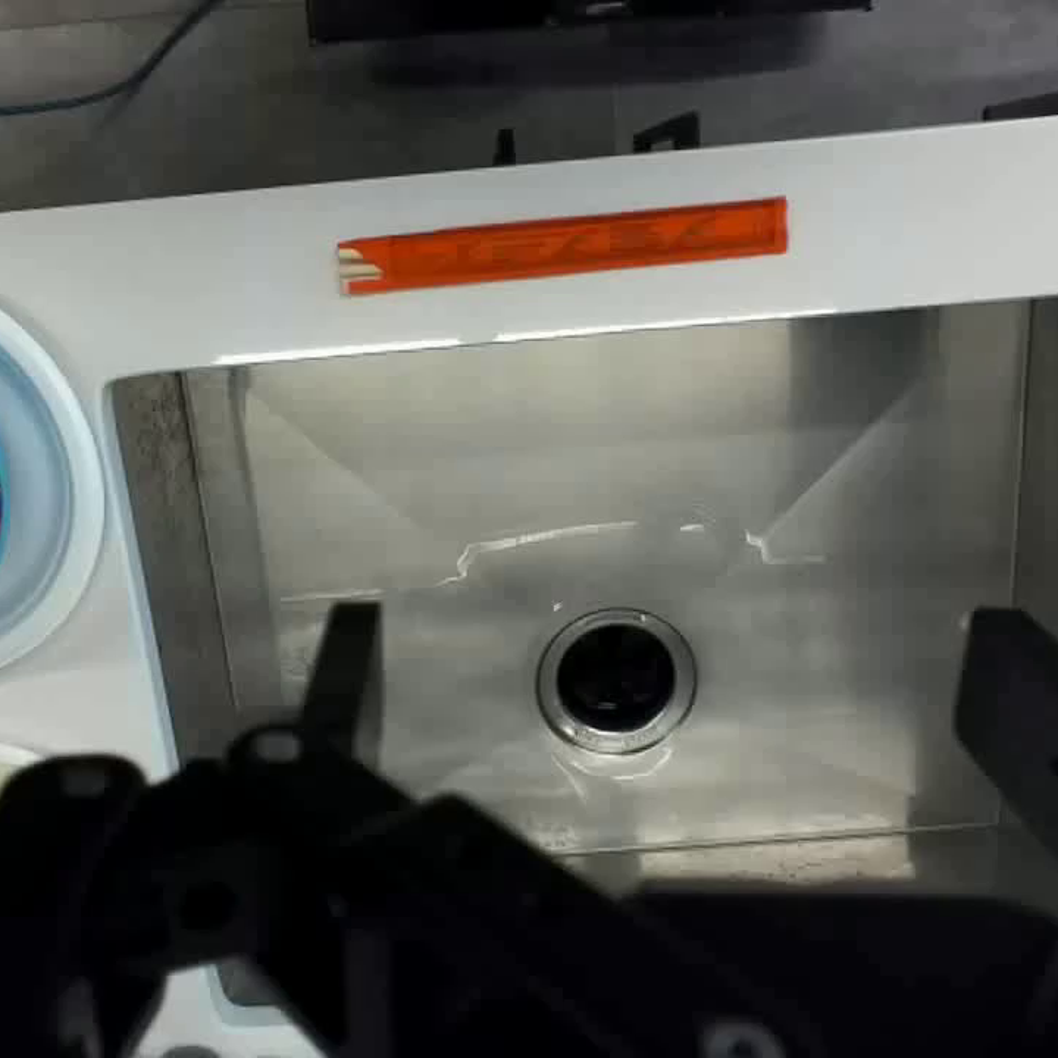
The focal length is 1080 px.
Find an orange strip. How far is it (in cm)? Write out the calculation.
Pixel: (733, 229)
Edge pixels: (340, 268), (786, 224)
Size in the image = √((786 - 340)² + (268 - 224)²) = 448 px
Real size ≈ 21.8 cm
Depth = focal length · real size / size in the image = 1080 · 21.8 / 448 = 52.6 cm
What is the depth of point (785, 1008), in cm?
7.3
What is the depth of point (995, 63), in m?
1.353
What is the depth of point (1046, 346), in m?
0.676
